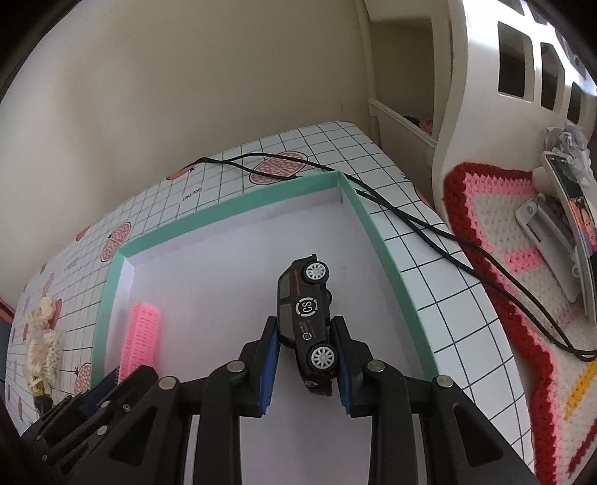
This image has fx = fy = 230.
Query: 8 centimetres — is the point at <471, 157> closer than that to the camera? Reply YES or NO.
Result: NO
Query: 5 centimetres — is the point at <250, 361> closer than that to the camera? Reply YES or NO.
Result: NO
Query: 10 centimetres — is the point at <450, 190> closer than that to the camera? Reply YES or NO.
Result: NO
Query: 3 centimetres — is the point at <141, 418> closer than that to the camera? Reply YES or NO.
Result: NO
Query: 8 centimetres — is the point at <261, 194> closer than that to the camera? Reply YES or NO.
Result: NO
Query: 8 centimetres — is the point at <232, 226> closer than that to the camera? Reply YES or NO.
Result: NO
